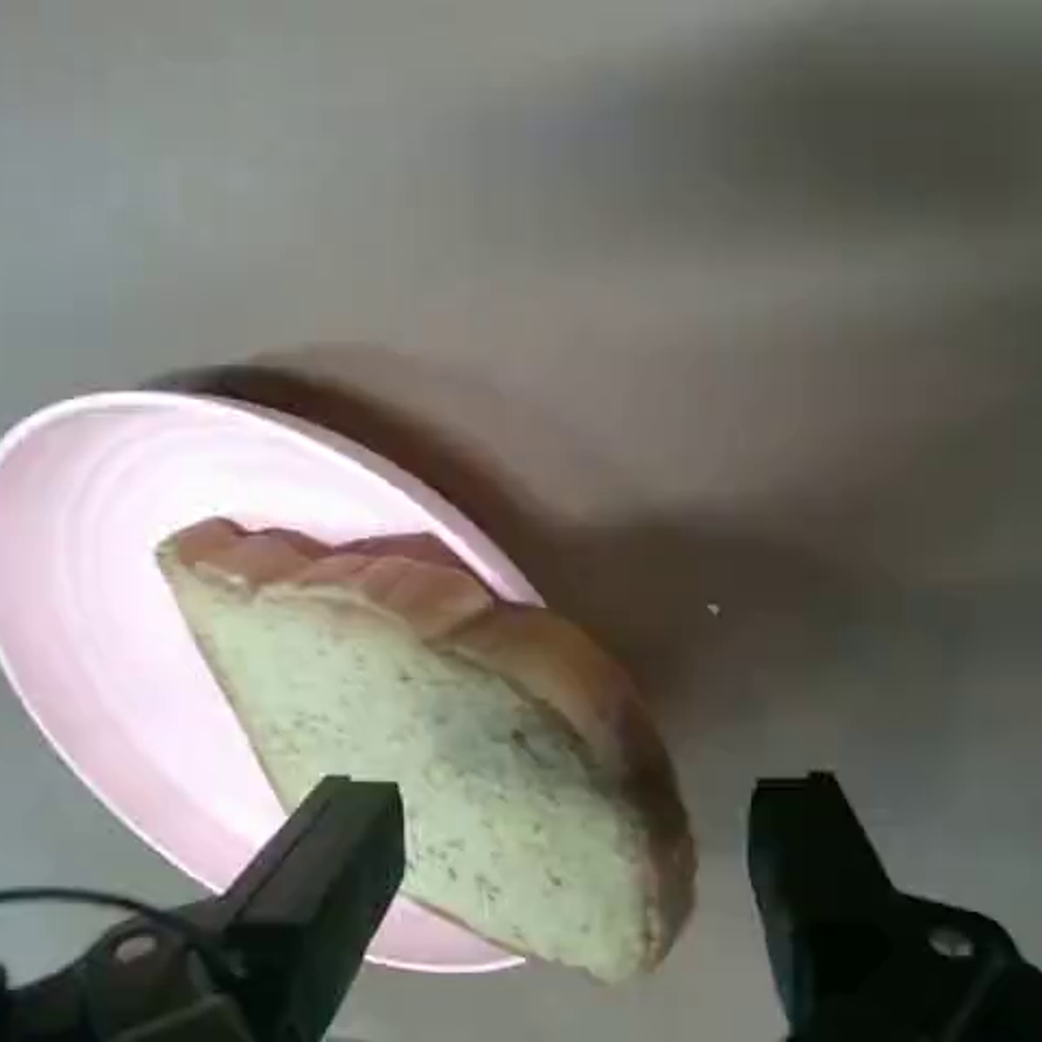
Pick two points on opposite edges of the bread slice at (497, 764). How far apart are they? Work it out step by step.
Physical size ≈ 15.7 cm
Endpoints: (160, 555), (693, 886)
Size in the image = √((693 - 160)² + (886 - 555)²) = 627 px
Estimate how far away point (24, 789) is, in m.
0.357
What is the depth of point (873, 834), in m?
0.220
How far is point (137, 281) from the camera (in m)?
0.206
